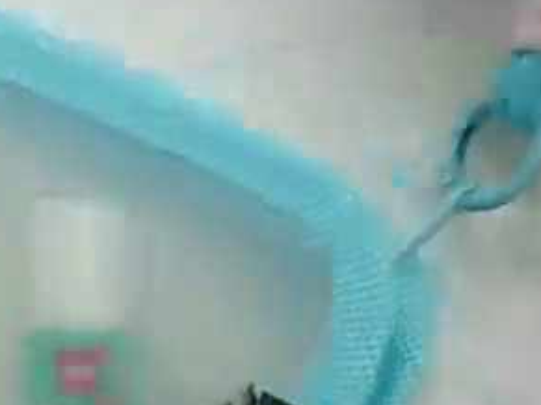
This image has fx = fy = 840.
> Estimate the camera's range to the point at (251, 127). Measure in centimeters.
16.9 centimeters
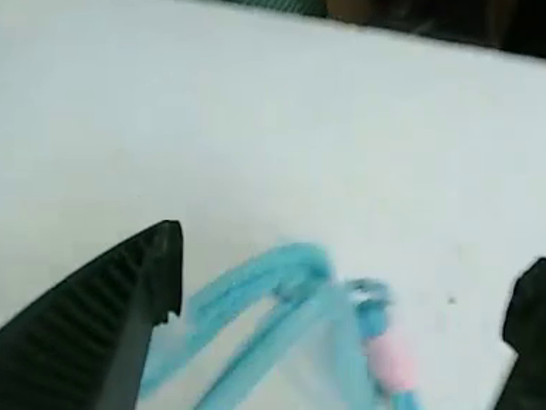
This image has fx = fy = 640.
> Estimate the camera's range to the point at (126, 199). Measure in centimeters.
46.0 centimeters
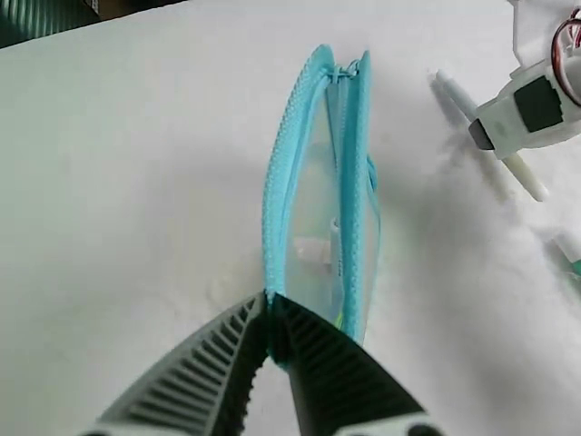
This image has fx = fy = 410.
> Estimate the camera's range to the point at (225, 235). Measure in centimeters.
33.6 centimeters
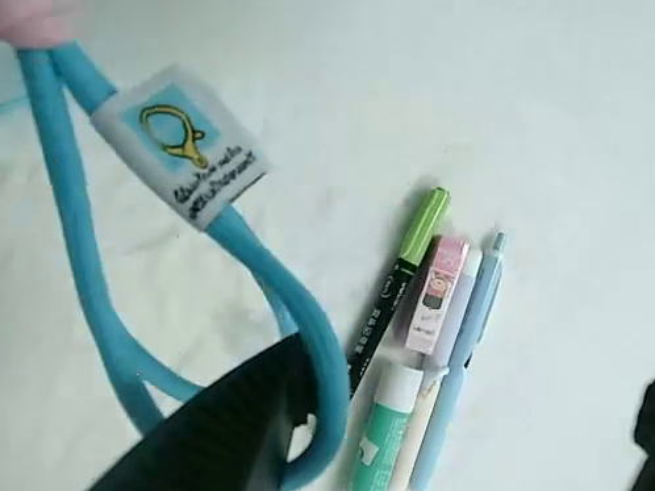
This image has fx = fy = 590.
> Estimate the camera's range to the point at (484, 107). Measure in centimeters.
30.4 centimeters
